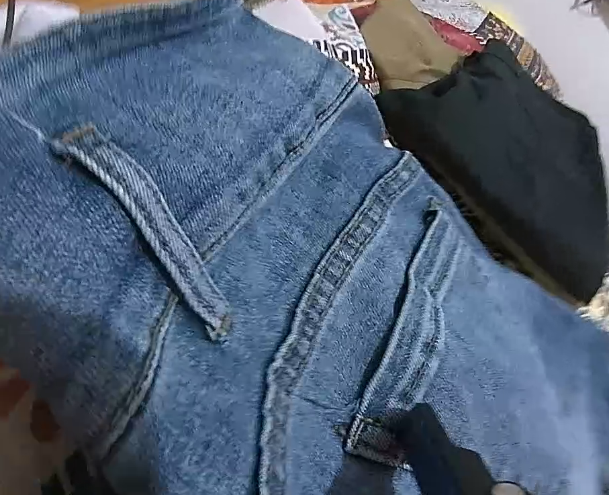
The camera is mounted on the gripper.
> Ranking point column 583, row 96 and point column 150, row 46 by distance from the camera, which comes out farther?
point column 583, row 96
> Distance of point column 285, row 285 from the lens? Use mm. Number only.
109
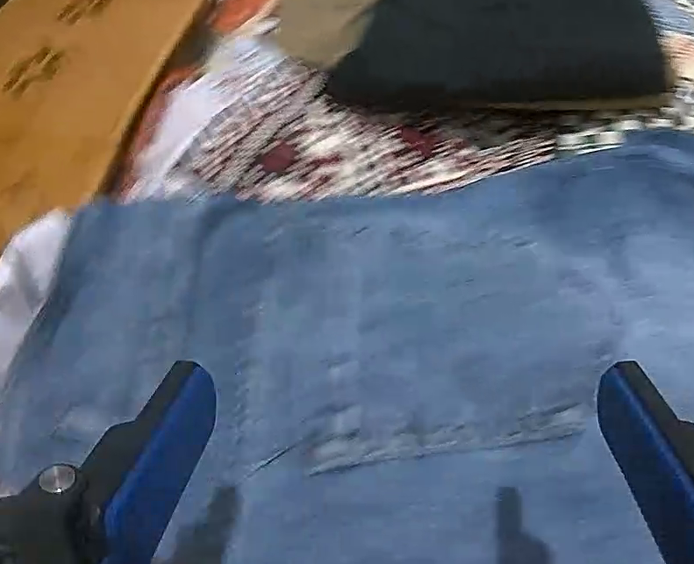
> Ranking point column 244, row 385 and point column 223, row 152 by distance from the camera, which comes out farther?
point column 223, row 152
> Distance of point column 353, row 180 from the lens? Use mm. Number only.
340
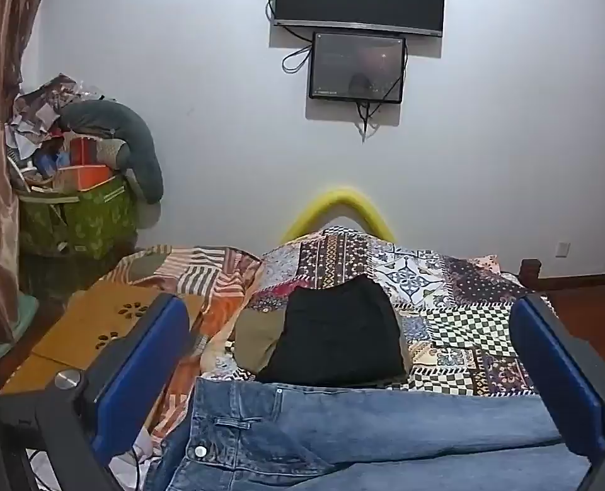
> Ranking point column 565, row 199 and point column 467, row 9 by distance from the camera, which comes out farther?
point column 565, row 199
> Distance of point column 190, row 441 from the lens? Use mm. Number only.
472
